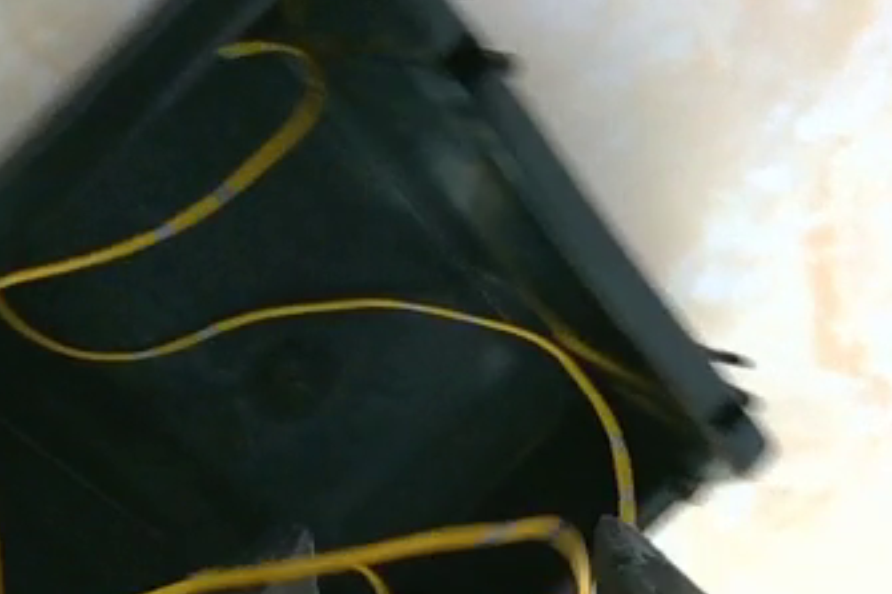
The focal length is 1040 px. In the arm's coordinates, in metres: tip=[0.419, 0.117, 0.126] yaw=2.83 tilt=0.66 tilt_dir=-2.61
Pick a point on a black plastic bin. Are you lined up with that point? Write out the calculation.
Black plastic bin: at (363, 427)
Where the gripper would land, going straight down: (242, 344)
Offset right in the picture ≈ 0.028 m
Offset up in the picture ≈ -0.026 m
Picture right, in the arm's axes = (cos(yaw), sin(yaw)) = (cos(2.83), sin(2.83)) = (-0.952, 0.307)
Picture up, in the arm's axes = (-sin(yaw), cos(yaw)) = (-0.307, -0.952)
Move = offset right * picture right + offset up * picture up = 0.028 * (-0.952, 0.307) + (-0.026) * (-0.307, -0.952) = (-0.019, 0.033) m
New position = tip + move = (0.419, 0.117) + (-0.019, 0.033) = (0.400, 0.150) m
Distance to move = sqrt((-0.019)^2 + 0.033^2) = 0.038 m
Lined up (within 0.02 m)? 0.038 >= 0.02, so no
